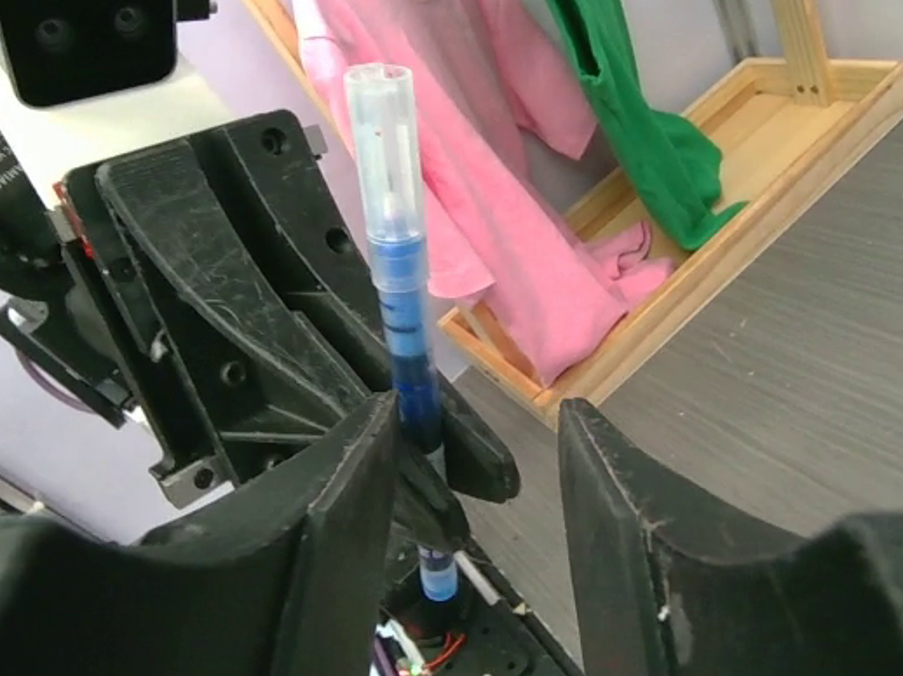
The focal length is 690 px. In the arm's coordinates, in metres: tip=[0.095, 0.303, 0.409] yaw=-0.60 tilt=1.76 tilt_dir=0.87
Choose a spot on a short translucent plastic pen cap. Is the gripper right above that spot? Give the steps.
Short translucent plastic pen cap: pixel (379, 89)
Where the gripper would land: (477, 410)
Gap right in the picture ≈ 0.019 m (measured in the arm's xy plane; from this camera angle, the point appears left of the landing spot)
Gap up in the picture ≈ 0.003 m
Picture right, in the arm's axes = (cos(yaw), sin(yaw)) = (cos(-0.60), sin(-0.60)) = (0.825, -0.565)
Picture up, in the arm's axes = (-sin(yaw), cos(yaw)) = (0.565, 0.825)
Move = gap right × picture right + gap up × picture up = 0.019 × (0.825, -0.565) + 0.003 × (0.565, 0.825) = (0.017, -0.008) m
New position = tip + move = (0.095, 0.303) + (0.017, -0.008) = (0.112, 0.295) m
Distance to move = √(0.017² + (-0.008)²) = 0.019 m
Lined up (within 0.02 m)? 0.019 < 0.02, so yes
